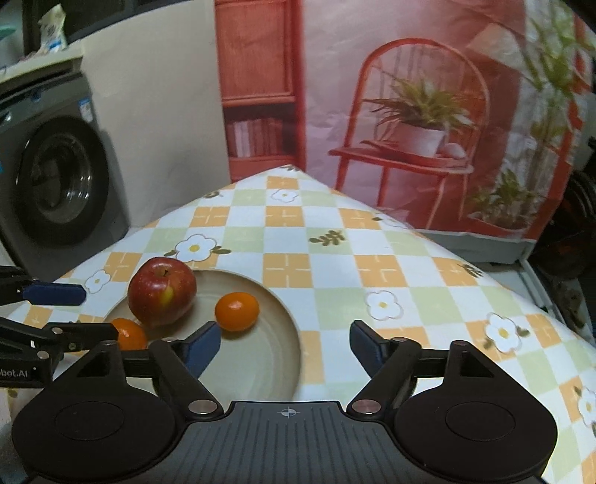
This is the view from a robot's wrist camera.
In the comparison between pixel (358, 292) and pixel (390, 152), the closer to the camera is pixel (358, 292).
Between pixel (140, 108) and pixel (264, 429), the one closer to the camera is pixel (264, 429).
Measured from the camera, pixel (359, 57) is 0.520 metres away.
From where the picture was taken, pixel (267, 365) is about 0.226 metres away.
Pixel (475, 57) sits 0.454 metres from the camera.
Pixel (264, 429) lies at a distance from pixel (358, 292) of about 0.261 metres.
